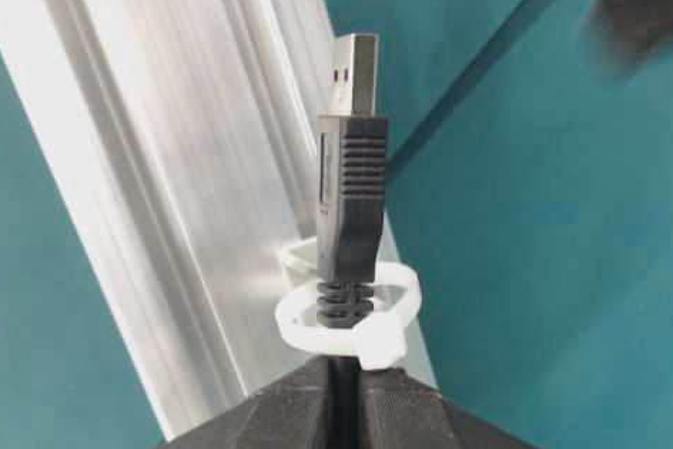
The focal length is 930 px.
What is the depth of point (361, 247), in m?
0.134
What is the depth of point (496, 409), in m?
0.243
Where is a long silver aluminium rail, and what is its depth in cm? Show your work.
Position in the image: (171, 106)
Edge pixels: (71, 218), (314, 116)
Apparent size = √((314 − 71)² + (218 − 116)²) = 264 px
Physical size ≈ 5.1 cm
Distance = focal length × physical size ÷ apparent size = 930 × 5.1 ÷ 264 = 18.0 cm
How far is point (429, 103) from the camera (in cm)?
21.4
